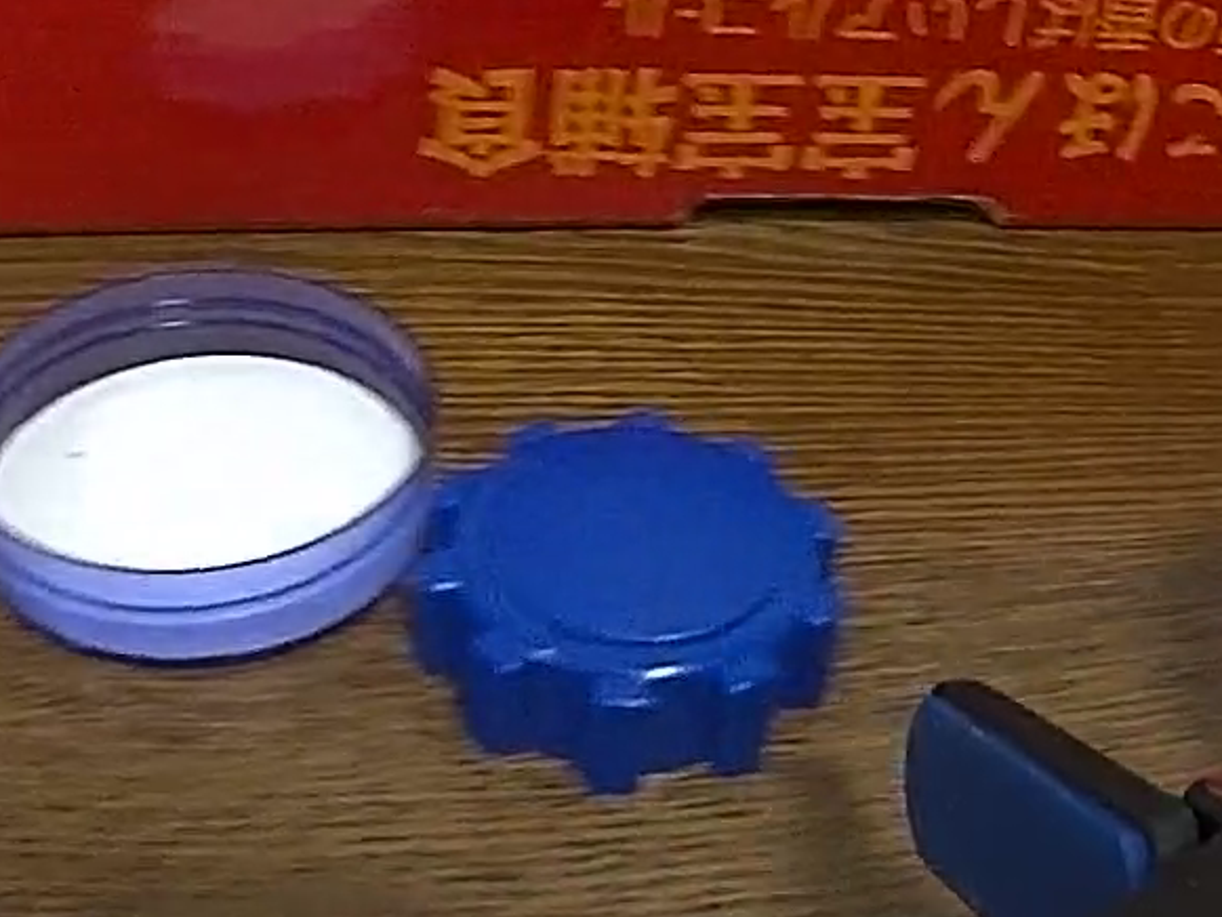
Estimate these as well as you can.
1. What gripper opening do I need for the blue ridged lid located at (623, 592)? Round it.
About 5 cm
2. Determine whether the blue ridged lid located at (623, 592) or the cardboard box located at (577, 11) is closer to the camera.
The blue ridged lid
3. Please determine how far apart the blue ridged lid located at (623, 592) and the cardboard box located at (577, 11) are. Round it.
About 11 cm
